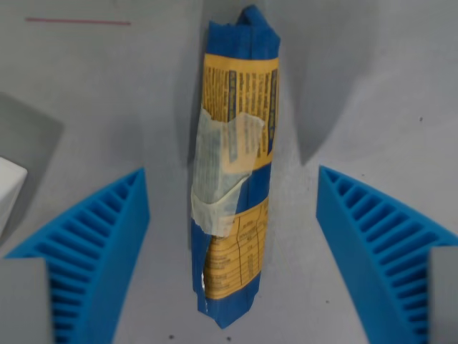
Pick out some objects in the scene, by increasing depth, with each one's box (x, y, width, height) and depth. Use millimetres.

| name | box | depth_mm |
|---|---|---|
| blue folded wrapper | [191, 6, 89, 322] | 160 |
| white box | [0, 158, 27, 78] | 210 |

